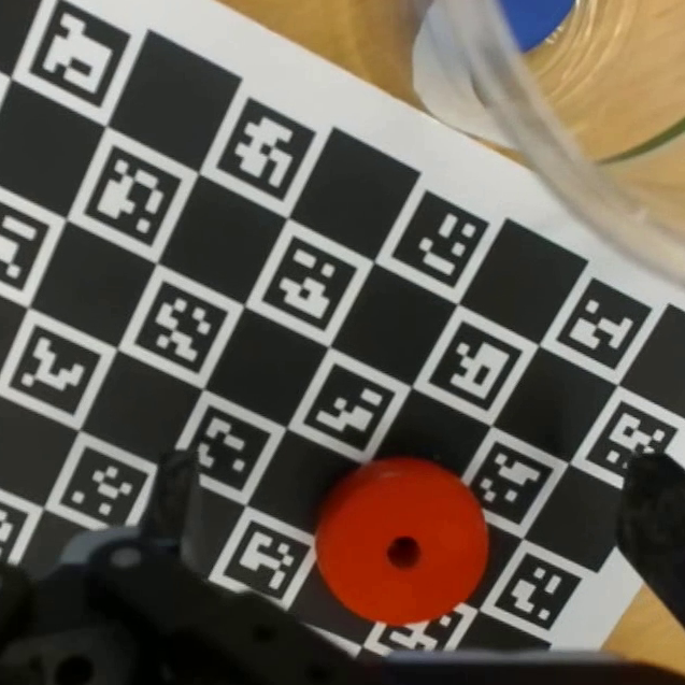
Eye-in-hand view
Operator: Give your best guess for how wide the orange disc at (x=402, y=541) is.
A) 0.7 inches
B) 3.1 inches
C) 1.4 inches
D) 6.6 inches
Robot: C
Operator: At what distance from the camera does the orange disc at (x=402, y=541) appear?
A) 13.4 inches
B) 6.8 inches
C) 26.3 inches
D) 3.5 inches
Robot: B
